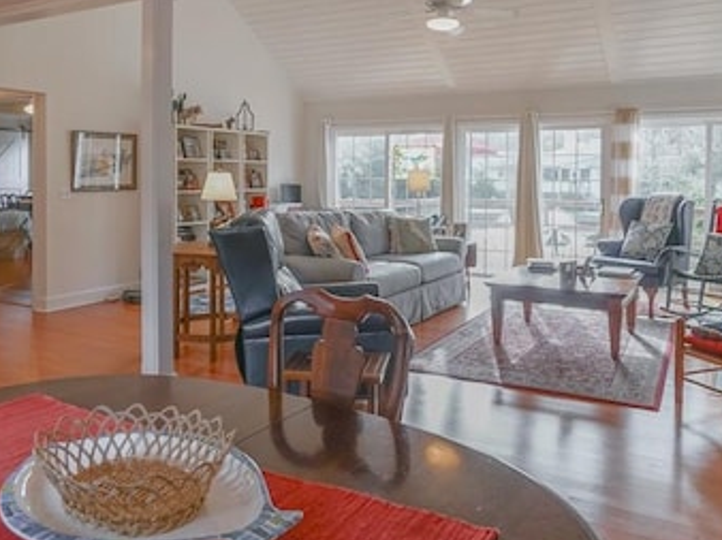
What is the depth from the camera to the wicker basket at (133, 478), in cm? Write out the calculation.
Edge pixels: (32, 447), (234, 448)
Physical span across the view ≈ 30.4 cm
Span in pixels = √((234 − 32)² + (448 − 447)²) = 202 px
Focal length ≈ 650 px
Distance from the camera = focal length × physical span ÷ span in pixels = 650 × 30.4 ÷ 202 = 97.8 cm
